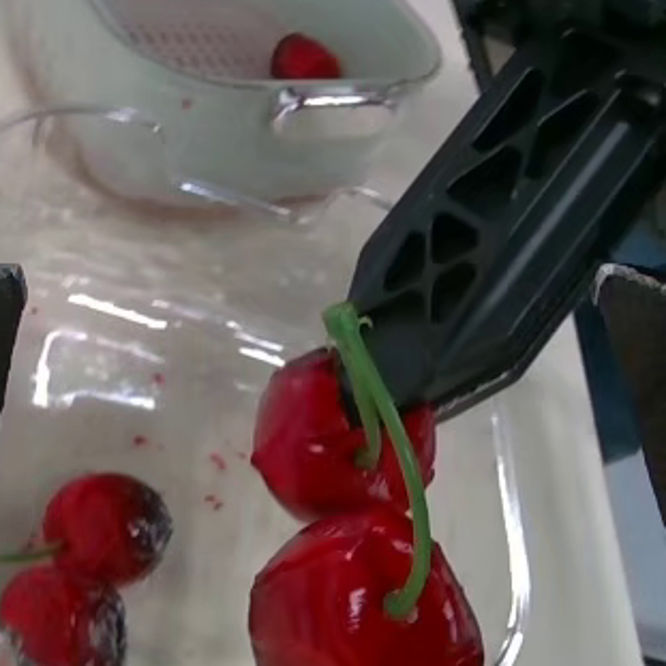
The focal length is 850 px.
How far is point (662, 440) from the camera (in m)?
0.087
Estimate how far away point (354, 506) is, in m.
0.114
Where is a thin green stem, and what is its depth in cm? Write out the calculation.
Position in the image: (341, 320)
Endpoints: (341, 303), (378, 454)
Size in the image = √((378 − 341)² + (454 − 303)²) = 155 px
Actual size ≈ 2.1 cm
Depth = focal length × actual size ÷ size in the image = 850 × 2.1 ÷ 155 = 11.5 cm
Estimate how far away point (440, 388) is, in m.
0.116
